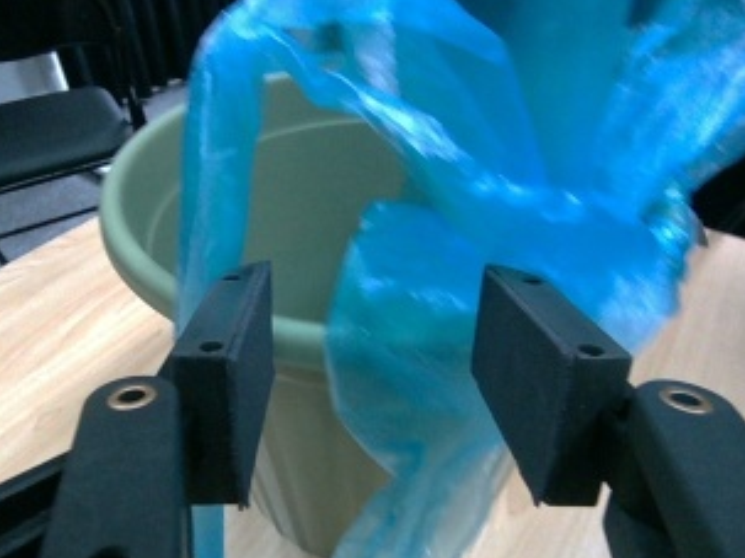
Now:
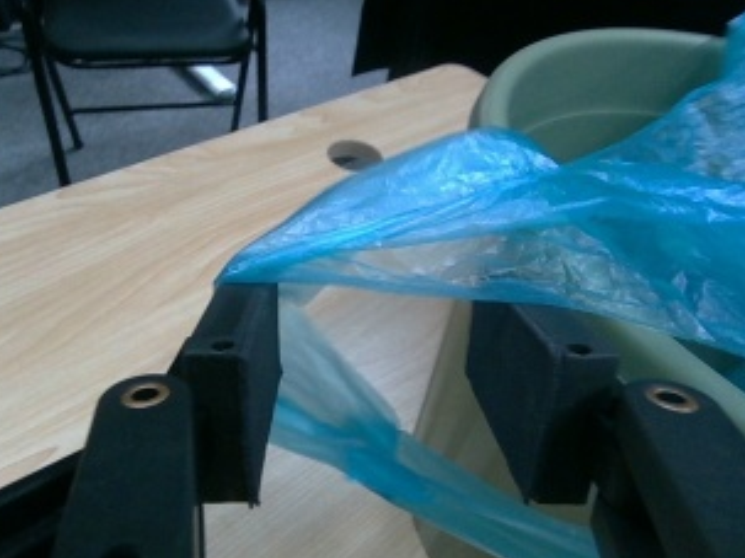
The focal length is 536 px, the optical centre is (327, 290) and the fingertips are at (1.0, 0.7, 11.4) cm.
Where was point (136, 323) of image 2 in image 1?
[9, 390]
